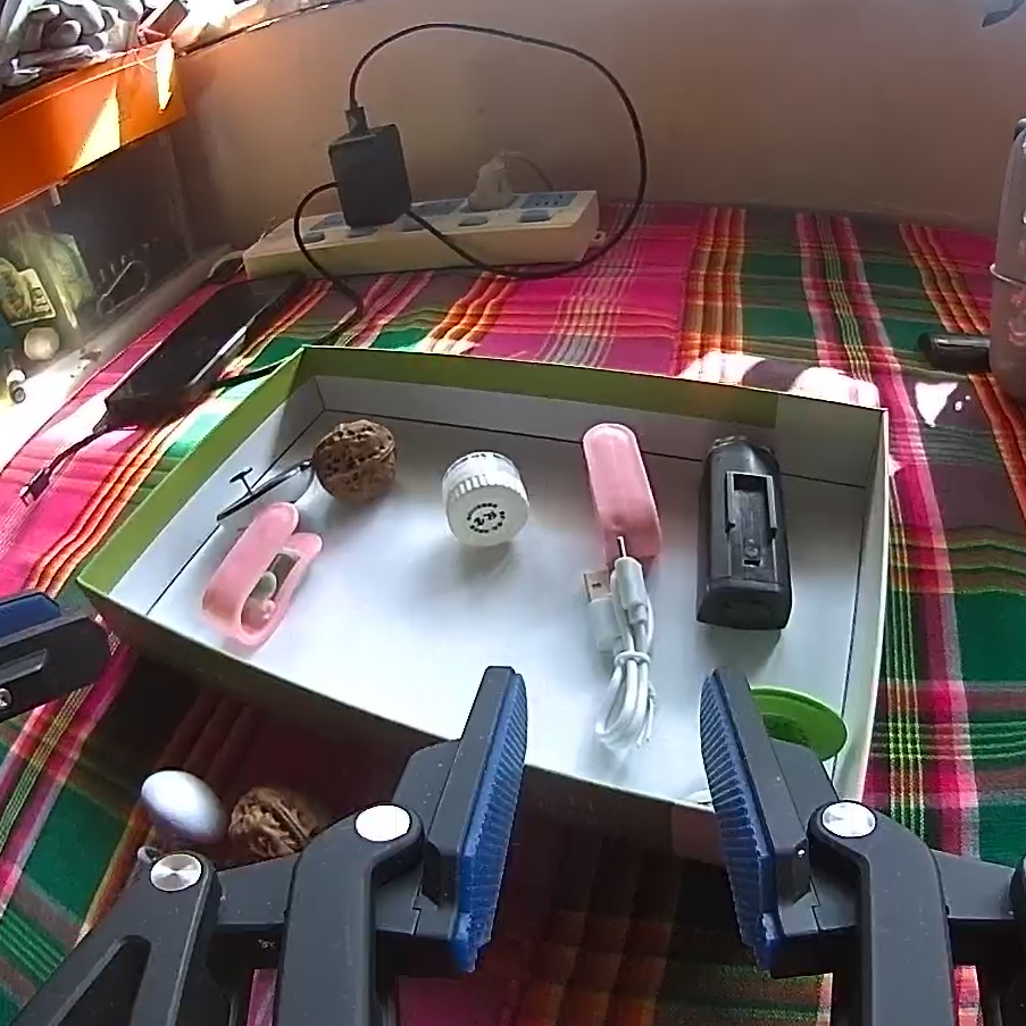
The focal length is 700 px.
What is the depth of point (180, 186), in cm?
49.6
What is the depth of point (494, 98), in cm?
45.7
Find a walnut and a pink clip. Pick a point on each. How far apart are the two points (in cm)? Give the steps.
Walnut: at (356, 461), depth ≈ 24.1 cm
Pink clip: at (248, 594), depth ≈ 20.8 cm
Offset across the image ≈ 5.3 cm
Depth offset = 24.1 - 20.8 = 3.3 cm
Total distance = sqrt(offset across the image^2 + depth offset^2) = sqrt(5.3^2 + 3.3^2) = 6.2 cm
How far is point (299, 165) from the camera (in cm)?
51.0
